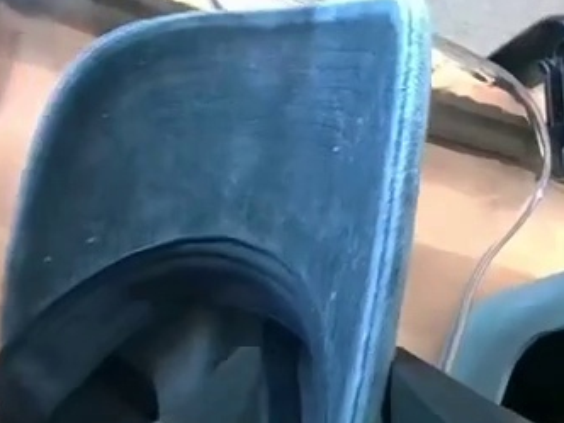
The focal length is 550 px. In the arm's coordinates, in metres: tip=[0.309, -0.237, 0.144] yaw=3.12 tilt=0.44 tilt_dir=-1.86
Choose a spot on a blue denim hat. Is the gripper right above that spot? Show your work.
Blue denim hat: pixel (219, 184)
Going straight down, the gripper lands at: (334, 380)
Gap right in the image: about -0.022 m
Gap up in the image: about 0.047 m
Image right, in the arm's axes = (cos(yaw), sin(yaw)) = (cos(3.12), sin(3.12)) = (-1.000, 0.022)
Image up, in the arm's axes = (-sin(yaw), cos(yaw)) = (-0.022, -1.000)
Move = gap right * image right + gap up * image up = -0.022 * (-1.000, 0.022) + 0.047 * (-0.022, -1.000) = (0.021, -0.047) m
Target = tip + move = (0.309, -0.237) + (0.021, -0.047) = (0.330, -0.284) m
Length of the move = sqrt(0.021^2 + (-0.047)^2) = 0.051 m
Lined up (within 0.02 m)? 0.051 >= 0.02, so no
